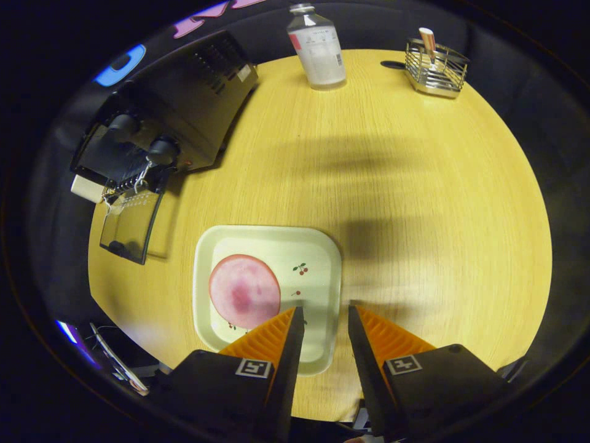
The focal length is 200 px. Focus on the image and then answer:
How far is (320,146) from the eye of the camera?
208 mm

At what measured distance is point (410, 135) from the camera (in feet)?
0.571

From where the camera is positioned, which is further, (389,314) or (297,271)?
(297,271)

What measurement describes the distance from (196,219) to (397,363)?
267mm

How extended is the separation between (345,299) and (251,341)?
0.096 metres

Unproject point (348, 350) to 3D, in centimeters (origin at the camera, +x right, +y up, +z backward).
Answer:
(4.4, -13.5, -14.3)

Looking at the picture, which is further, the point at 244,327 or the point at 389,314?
the point at 244,327

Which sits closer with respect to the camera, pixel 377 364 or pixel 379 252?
pixel 377 364

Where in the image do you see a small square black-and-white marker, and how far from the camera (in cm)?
[254,368], 6.1 cm

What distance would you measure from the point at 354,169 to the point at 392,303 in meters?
0.148

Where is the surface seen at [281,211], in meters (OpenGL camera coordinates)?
(-0.014, 0.012, -0.203)

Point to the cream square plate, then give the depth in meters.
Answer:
(319, 291), 0.167 meters

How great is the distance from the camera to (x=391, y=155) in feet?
0.577

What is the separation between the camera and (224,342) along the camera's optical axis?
0.592 feet

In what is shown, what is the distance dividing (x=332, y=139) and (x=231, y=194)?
0.452 ft

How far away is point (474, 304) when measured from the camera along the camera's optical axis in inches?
4.36

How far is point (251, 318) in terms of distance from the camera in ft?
0.581

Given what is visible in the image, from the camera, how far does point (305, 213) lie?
193 millimetres

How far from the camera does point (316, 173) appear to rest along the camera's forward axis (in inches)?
7.88
